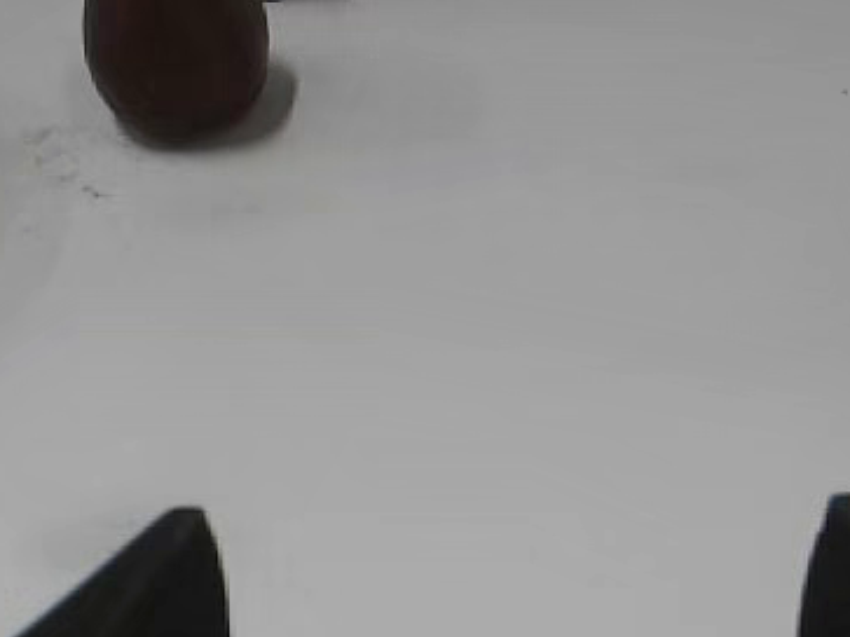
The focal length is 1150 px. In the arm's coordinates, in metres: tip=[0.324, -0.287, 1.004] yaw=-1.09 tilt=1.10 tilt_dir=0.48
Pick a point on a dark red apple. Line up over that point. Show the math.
Dark red apple: at (172, 29)
Spot straight below the gripper: below the image
Gap right in the image ≈ -0.123 m
Gap up in the image ≈ 0.304 m
Image right, in the arm's axes = (cos(yaw), sin(yaw)) = (cos(-1.09), sin(-1.09)) = (0.462, -0.887)
Image up, in the arm's axes = (-sin(yaw), cos(yaw)) = (0.887, 0.462)
Move = gap right × image right + gap up × image up = -0.123 × (0.462, -0.887) + 0.304 × (0.887, 0.462) = (0.213, 0.250) m
New position = tip + move = (0.324, -0.287) + (0.213, 0.250) = (0.537, -0.037) m
Distance to move = √(0.213² + 0.250²) = 0.328 m
Already lined up (within 0.02 m)? 0.328 ≥ 0.02, so no
